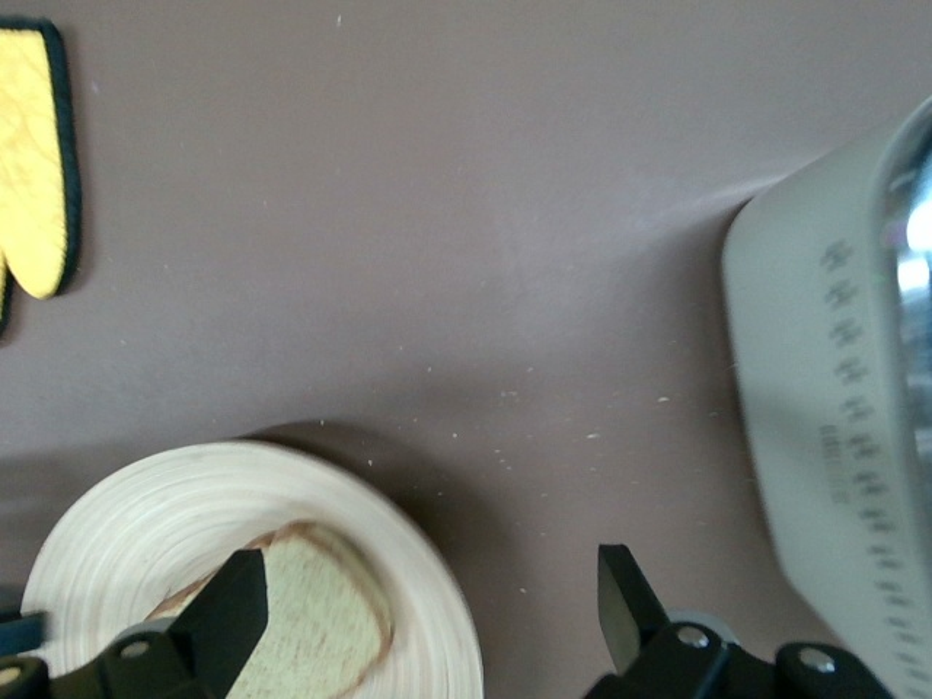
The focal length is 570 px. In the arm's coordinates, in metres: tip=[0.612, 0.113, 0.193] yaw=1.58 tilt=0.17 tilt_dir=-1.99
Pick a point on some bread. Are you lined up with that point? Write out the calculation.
Bread: at (328, 632)
Spot straight below the gripper: (497, 433)
Gap right in the image ≈ -0.098 m
Gap up in the image ≈ -0.115 m
Image right, in the arm's axes = (cos(yaw), sin(yaw)) = (cos(1.58), sin(1.58)) = (-0.009, 1.000)
Image up, in the arm's axes = (-sin(yaw), cos(yaw)) = (-1.000, -0.009)
Move = gap right × image right + gap up × image up = -0.098 × (-0.009, 1.000) + (-0.115) × (-1.000, -0.009) = (0.116, -0.097) m
New position = tip + move = (0.612, 0.113) + (0.116, -0.097) = (0.728, 0.016) m
Distance to move = √(0.116² + (-0.097)²) = 0.151 m
Lined up (within 0.02 m)? 0.151 ≥ 0.02, so no
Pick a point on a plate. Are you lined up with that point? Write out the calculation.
Plate: at (160, 523)
Spot straight below the gripper: (497, 433)
Gap right in the image ≈ -0.215 m
Gap up in the image ≈ -0.057 m
Image right, in the arm's axes = (cos(yaw), sin(yaw)) = (cos(1.58), sin(1.58)) = (-0.009, 1.000)
Image up, in the arm's axes = (-sin(yaw), cos(yaw)) = (-1.000, -0.009)
Move = gap right × image right + gap up × image up = -0.215 × (-0.009, 1.000) + (-0.057) × (-1.000, -0.009) = (0.059, -0.214) m
New position = tip + move = (0.612, 0.113) + (0.059, -0.214) = (0.671, -0.101) m
Distance to move = √(0.059² + (-0.214)²) = 0.222 m
Lined up (within 0.02 m)? 0.222 ≥ 0.02, so no
